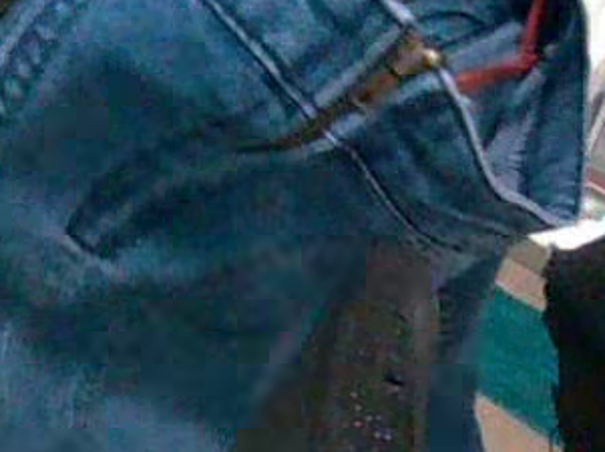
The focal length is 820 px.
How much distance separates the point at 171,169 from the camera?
18.9 centimetres

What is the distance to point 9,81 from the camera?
0.176 metres

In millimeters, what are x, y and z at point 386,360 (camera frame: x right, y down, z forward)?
(8, 12, 73)

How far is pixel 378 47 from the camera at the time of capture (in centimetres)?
17.7

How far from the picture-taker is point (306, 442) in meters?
0.067

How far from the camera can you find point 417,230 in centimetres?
20.6

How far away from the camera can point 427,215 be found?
203 mm

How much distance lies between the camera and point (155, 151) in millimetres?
187

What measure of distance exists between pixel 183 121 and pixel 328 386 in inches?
4.78

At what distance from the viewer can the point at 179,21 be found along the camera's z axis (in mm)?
174

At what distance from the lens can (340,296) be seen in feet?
0.271

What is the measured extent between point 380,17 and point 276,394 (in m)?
0.119

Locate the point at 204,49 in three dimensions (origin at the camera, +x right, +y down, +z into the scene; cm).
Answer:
(-2.0, -3.7, 17.5)

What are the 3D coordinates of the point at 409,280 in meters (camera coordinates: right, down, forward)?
(0.011, 0.006, 0.085)
